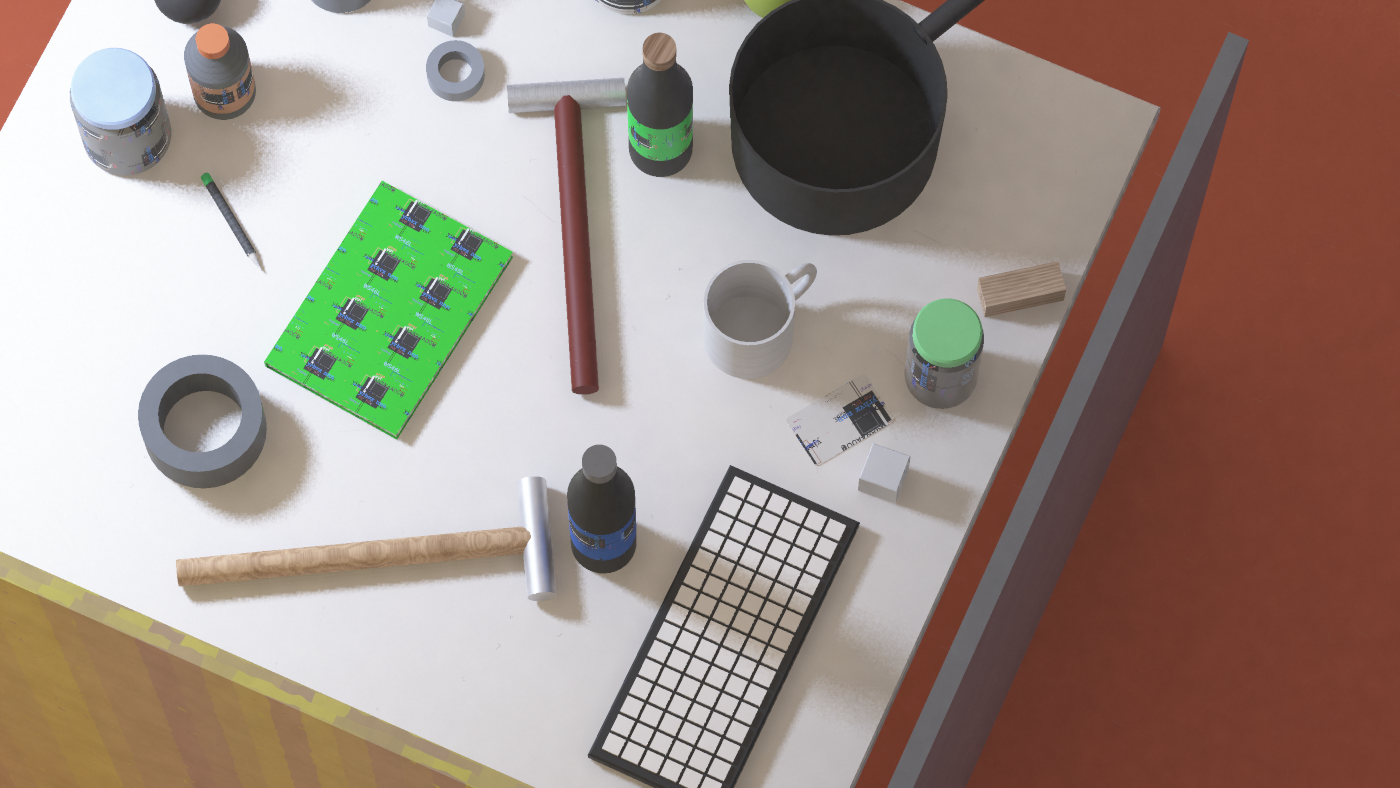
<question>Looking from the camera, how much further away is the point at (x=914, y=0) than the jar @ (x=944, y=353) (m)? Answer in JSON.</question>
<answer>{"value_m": 0.92}</answer>
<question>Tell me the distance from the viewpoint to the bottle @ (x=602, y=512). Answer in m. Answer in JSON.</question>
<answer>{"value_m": 4.06}</answer>
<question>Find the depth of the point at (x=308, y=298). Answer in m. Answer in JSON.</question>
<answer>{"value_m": 4.28}</answer>
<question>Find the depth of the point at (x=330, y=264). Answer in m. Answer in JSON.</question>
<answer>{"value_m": 4.29}</answer>
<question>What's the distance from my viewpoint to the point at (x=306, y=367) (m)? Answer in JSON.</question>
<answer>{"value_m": 4.25}</answer>
